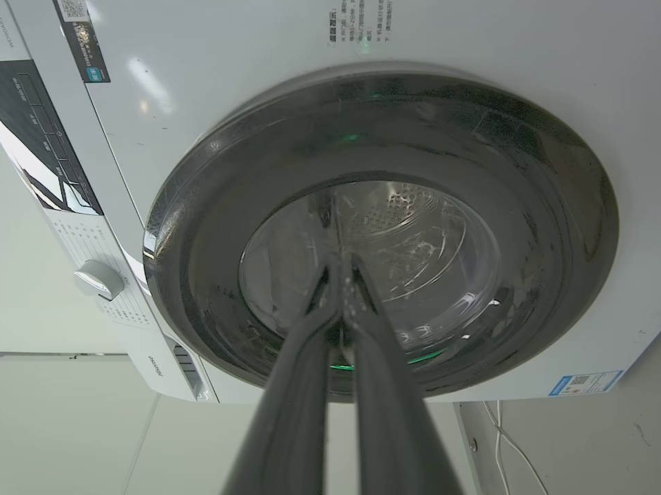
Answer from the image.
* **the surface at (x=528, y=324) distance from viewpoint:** 42.4 cm.
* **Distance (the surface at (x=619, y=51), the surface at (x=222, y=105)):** 34.5 cm.
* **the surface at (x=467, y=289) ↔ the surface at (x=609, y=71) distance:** 27.4 cm.
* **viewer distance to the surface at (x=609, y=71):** 28.5 cm.
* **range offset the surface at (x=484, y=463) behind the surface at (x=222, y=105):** 101.4 cm.
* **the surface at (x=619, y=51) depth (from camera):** 27.5 cm.
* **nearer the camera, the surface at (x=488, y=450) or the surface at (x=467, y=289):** The surface at (x=467, y=289).
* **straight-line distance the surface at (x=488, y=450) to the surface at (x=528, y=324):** 113.1 cm.
